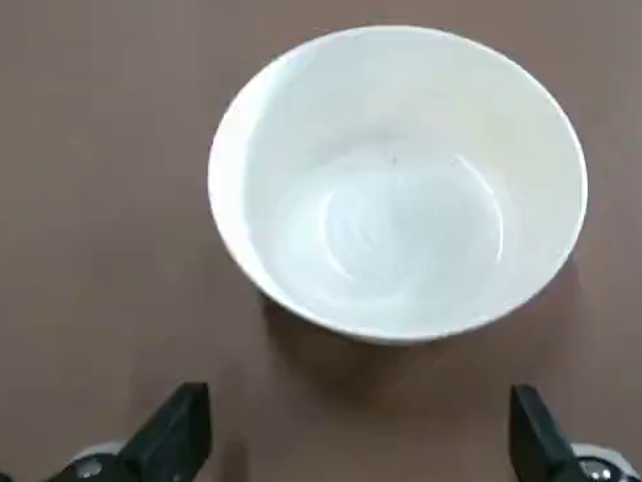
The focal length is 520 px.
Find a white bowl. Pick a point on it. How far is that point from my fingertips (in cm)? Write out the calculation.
Where the fingertips would meet: at (362, 392), depth ≈ 15.6 cm
White bowl: at (397, 182), depth ≈ 19.8 cm
Ahead = object depth - fingertip depth = 19.8 - 15.6 = 4.2 cm
Right of the fingertips ≈ 1.1 cm
Down from the fingertips ≈ -6.7 cm
Total distance = √(ahead² + right² + down²) = √(4.2² + 1.1² + (-6.7)²) = 8.0 cm
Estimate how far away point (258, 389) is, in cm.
17.2
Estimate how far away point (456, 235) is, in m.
0.190
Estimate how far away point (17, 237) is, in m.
0.194
